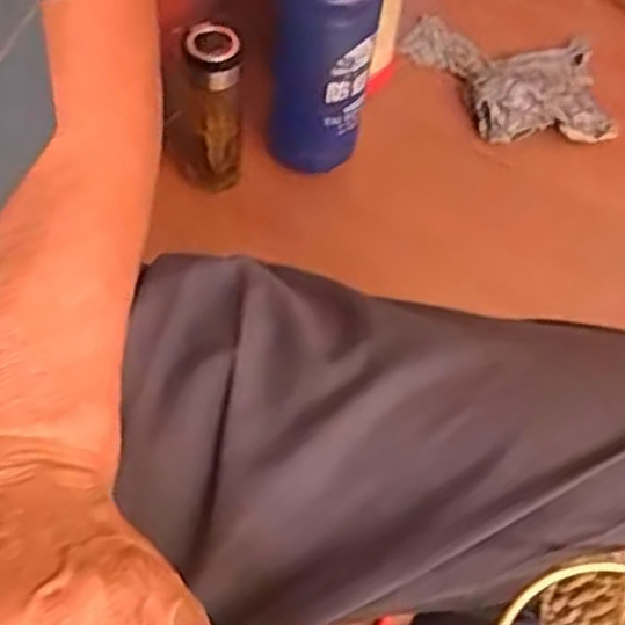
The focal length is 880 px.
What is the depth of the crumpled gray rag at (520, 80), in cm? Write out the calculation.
Opposite edges: (399, 50), (593, 79)
Physical span ~ 24.7 cm
Span in pixels = sqrt((593 - 399)**2 + (79 - 50)**2) = 196 px
Distance = focal length * physical span / span in pixels = 880 * 24.7 / 196 = 110.9 cm
